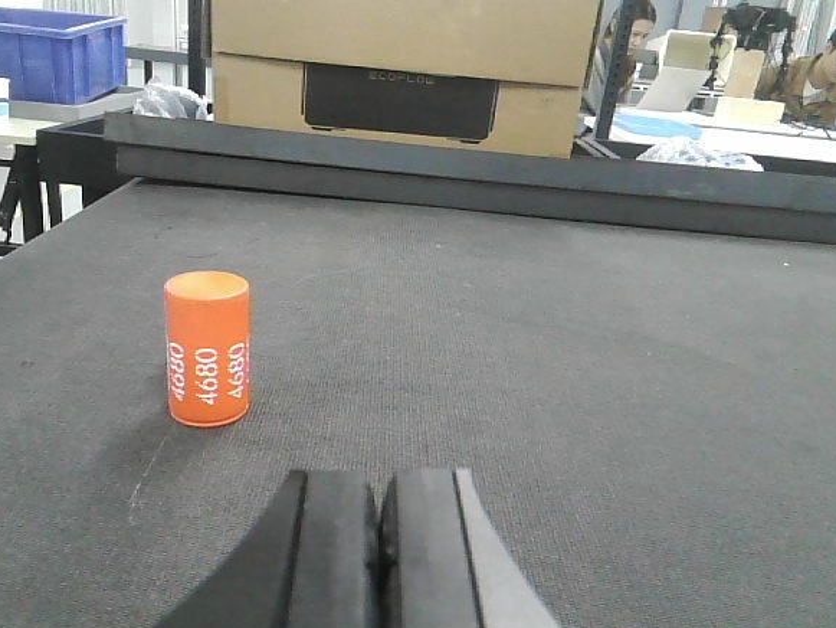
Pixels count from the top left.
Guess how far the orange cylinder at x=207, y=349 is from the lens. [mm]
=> Approx. 390 millimeters
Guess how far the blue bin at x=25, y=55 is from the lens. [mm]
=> Approx. 1422 millimeters
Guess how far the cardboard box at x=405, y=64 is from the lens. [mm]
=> Approx. 869 millimeters
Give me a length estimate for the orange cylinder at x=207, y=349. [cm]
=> Approx. 8.9 centimeters
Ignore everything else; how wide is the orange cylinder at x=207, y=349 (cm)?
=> Approx. 4.5 centimeters
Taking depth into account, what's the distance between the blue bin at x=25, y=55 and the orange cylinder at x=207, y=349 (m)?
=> Approx. 1.305 meters
